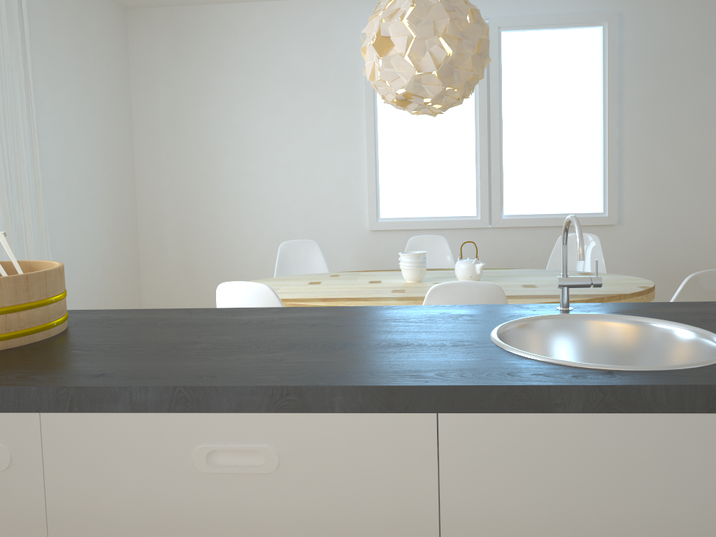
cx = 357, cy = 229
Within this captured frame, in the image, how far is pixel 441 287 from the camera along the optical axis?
2159mm

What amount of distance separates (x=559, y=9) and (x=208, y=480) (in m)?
4.59

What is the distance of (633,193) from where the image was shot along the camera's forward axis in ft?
15.4

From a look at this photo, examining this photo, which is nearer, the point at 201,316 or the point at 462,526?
the point at 462,526

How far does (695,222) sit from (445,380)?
177 inches

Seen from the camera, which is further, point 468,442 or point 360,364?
point 360,364

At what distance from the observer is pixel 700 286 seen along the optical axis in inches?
88.1

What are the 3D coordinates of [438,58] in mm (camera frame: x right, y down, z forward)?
(362, -773, 2795)

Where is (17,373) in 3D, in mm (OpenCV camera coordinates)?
(-556, 235, 1011)

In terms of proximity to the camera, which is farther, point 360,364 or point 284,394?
point 360,364

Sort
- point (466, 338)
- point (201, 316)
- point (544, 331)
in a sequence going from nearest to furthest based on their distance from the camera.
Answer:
point (466, 338)
point (544, 331)
point (201, 316)

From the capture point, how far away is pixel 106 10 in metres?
4.58

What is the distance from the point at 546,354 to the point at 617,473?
1.40 ft

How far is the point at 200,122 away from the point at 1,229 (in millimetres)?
2036

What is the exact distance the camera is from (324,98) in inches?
191

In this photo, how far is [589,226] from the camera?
4.75 meters

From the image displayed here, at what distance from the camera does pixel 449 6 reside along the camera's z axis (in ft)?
9.24

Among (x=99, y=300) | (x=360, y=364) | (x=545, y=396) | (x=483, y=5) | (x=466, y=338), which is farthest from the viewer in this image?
(x=483, y=5)

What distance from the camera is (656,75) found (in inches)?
182

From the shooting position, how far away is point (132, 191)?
16.2 ft

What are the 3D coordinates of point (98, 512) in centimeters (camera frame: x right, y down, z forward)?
(-39, 43, 94)

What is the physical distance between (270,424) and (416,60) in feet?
7.26

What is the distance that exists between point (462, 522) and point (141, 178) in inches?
181
